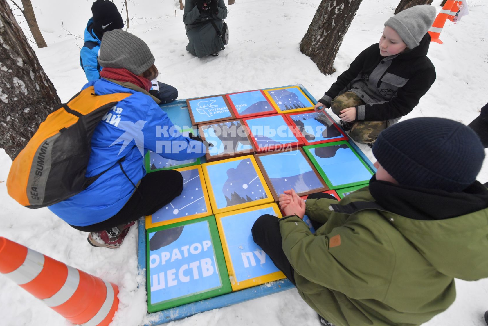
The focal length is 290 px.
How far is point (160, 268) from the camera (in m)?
1.097
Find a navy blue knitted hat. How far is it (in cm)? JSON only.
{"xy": [430, 153], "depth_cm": 65.1}
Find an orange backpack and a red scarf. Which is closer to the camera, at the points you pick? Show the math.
Orange backpack: pixel (59, 151), depth ≈ 86.7 cm
Red scarf: pixel (125, 77), depth ≈ 106.5 cm
Depths: 86.7 < 106.5
Answer: orange backpack
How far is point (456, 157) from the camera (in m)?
0.638
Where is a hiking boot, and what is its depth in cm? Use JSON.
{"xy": [109, 236], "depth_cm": 117.1}
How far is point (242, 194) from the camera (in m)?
1.321
